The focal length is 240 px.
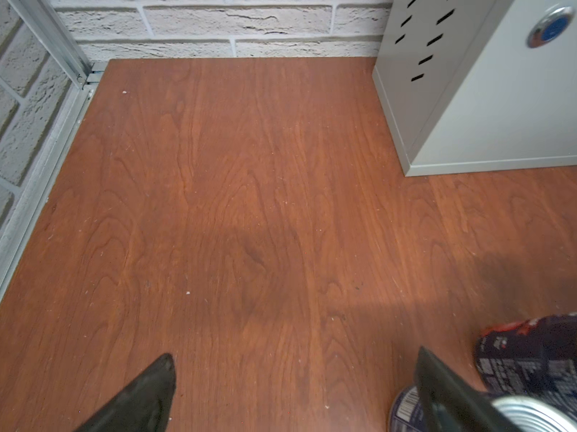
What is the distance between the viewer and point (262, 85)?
43.2 centimetres

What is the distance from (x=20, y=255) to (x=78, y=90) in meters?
0.30

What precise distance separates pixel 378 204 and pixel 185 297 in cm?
26.0

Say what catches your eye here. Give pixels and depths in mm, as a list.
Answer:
- tall dark navy can (529,366): 183 mm

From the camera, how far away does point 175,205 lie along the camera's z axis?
12.83 inches

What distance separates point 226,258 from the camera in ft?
0.96

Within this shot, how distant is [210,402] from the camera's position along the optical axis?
22.8 centimetres

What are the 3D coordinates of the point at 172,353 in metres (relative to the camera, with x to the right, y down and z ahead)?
(-0.118, 0.132, 0.248)

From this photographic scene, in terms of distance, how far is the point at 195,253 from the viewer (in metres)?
0.30

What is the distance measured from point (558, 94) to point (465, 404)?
1.078ft

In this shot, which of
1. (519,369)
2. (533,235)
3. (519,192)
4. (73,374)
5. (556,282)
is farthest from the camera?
(519,192)

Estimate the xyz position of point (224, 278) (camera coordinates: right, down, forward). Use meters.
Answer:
(-0.074, 0.068, 0.281)

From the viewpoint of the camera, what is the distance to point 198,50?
478 mm

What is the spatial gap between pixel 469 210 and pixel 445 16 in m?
0.21

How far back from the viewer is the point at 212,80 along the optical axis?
1.437 feet

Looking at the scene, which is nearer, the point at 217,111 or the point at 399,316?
the point at 399,316

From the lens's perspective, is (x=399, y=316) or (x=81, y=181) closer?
(x=399, y=316)

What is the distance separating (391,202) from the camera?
1.056 feet
